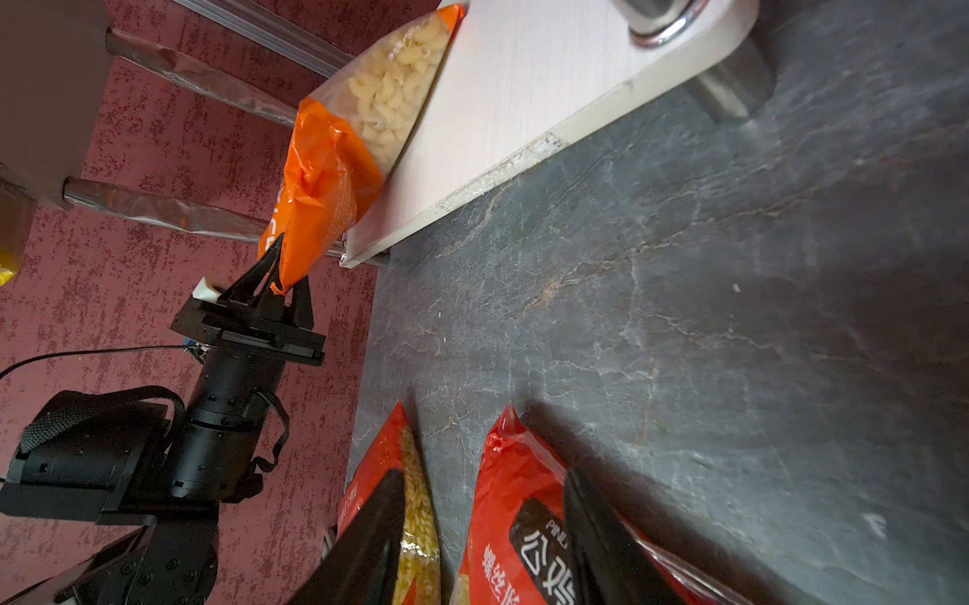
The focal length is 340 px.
Robot, how far forward along the gripper's pointing direction is the red spaghetti pack at column 516, row 563 from your fingertips, in centimetres?
2.8 centimeters
Left or right: which way must the jaws travel to line up with the bag at column 358, row 114?
left
Would the tool's pointing direction hit within 5 centimeters of the red spaghetti pack at column 516, row 563? (yes/no)
no
Along the line the hand is pointing, how far ahead of the fingertips does the bag at column 358, row 114 lie, in centimetres?
27.2 centimeters
